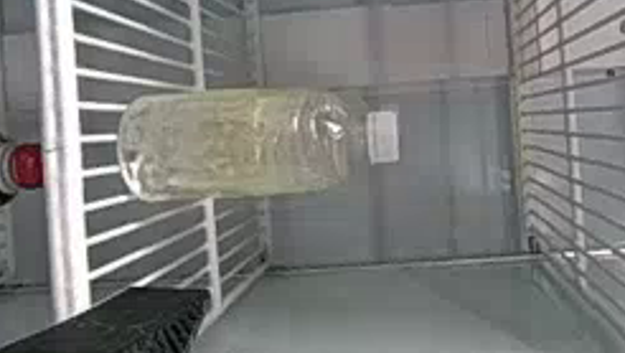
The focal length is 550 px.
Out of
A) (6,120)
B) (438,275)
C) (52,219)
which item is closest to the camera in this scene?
(52,219)

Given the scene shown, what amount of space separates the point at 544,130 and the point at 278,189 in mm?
314

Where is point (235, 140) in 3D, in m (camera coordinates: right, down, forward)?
(-0.040, -0.020, 0.307)

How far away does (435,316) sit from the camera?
42.4cm

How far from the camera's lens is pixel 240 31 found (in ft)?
1.960

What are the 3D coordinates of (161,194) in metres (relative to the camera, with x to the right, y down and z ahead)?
(-0.083, 0.009, 0.333)

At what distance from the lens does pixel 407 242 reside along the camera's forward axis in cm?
60.2

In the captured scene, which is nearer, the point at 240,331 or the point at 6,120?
the point at 240,331

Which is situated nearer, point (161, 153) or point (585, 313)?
point (161, 153)

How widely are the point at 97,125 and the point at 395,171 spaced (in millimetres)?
303

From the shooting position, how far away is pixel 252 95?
1.044 ft

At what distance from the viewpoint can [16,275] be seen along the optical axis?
65.5cm

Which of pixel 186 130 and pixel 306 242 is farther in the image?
pixel 306 242

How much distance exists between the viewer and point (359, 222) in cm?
61.1

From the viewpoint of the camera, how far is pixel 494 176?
0.579m

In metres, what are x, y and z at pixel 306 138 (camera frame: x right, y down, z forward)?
(-0.002, -0.021, 0.305)

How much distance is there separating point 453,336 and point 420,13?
0.339 meters

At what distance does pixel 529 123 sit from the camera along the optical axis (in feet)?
1.778

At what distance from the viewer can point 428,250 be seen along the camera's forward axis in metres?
0.598

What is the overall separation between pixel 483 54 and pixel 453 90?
0.050 metres

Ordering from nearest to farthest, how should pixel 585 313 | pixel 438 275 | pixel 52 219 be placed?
pixel 52 219, pixel 585 313, pixel 438 275

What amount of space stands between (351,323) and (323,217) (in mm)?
199

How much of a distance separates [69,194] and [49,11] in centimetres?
8.5
